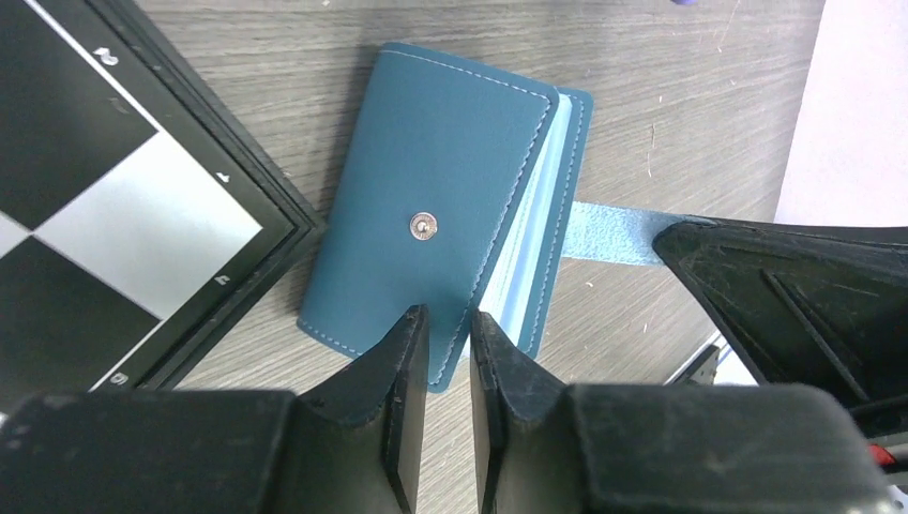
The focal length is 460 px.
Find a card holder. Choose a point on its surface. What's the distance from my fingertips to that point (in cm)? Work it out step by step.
Where the fingertips would meet: pixel (444, 315), depth ≈ 14.9 cm
Card holder: pixel (449, 216), depth ≈ 14.7 cm
Forward = object depth - fingertip depth = 14.7 - 14.9 = -0.2 cm
Right of the fingertips ≈ 0.2 cm
Down from the fingertips ≈ -3.1 cm
Distance = √(forward² + right² + down²) = √((-0.2)² + 0.2² + (-3.1)²) = 3.1 cm
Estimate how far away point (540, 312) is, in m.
0.175
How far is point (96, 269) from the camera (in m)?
0.110
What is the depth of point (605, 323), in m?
0.351
